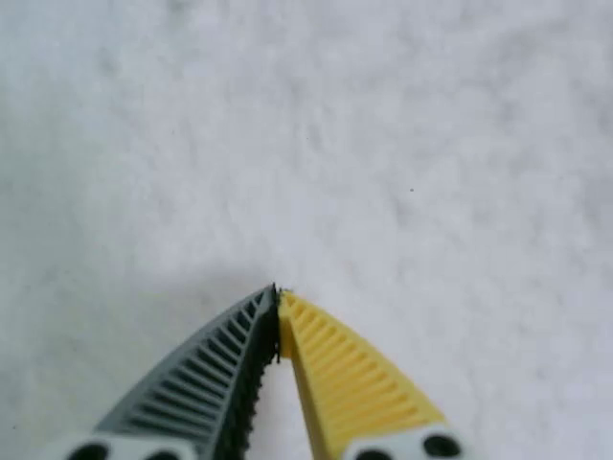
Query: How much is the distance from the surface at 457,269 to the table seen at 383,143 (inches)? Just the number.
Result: 1.9
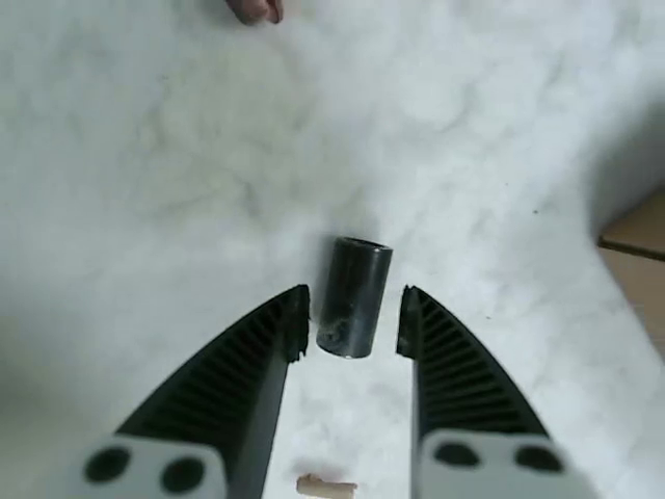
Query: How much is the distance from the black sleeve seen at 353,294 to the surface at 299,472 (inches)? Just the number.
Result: 2.5
